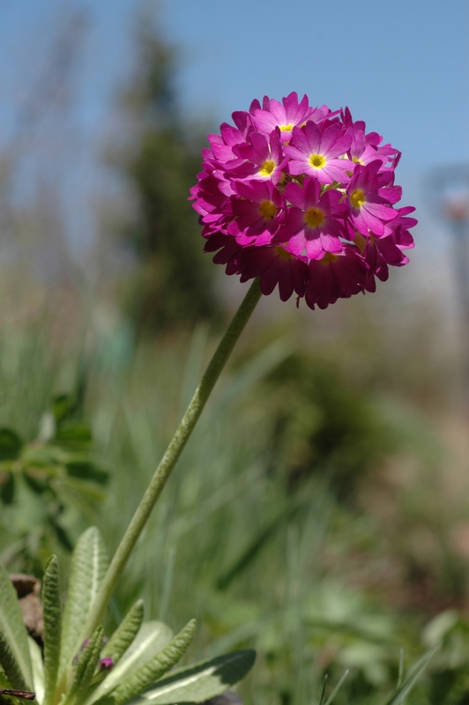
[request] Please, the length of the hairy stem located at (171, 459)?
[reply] 4.1 inches
